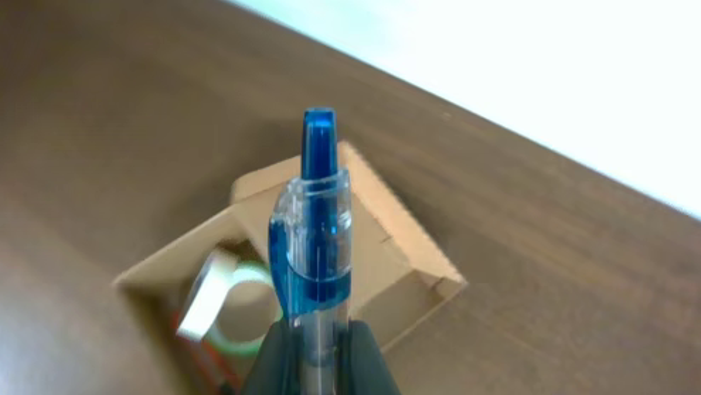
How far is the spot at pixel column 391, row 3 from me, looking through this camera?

Approximately 21.2 inches.

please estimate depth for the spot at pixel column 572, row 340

Approximately 19.9 inches.

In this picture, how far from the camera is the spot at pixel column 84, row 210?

Approximately 21.8 inches.

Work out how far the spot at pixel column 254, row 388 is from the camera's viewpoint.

Approximately 2.6 inches.

